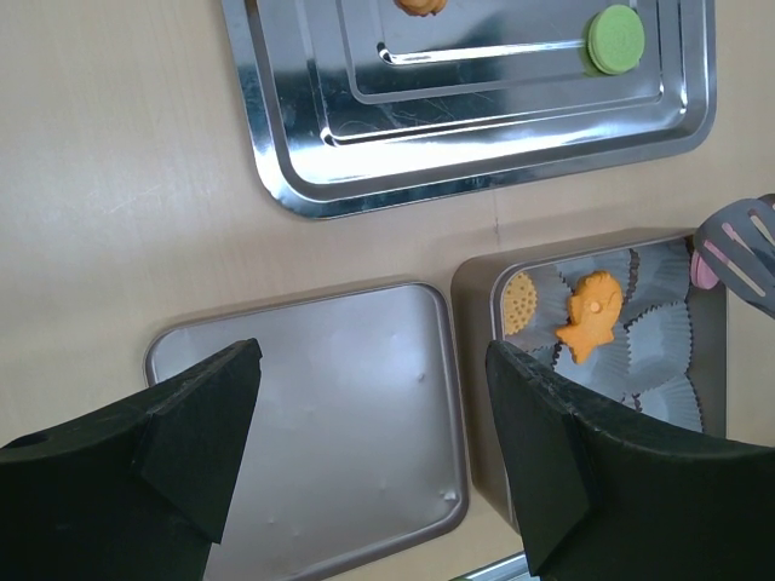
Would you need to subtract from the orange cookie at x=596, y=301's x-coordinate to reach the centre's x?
yes
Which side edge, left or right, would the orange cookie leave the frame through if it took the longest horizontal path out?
left
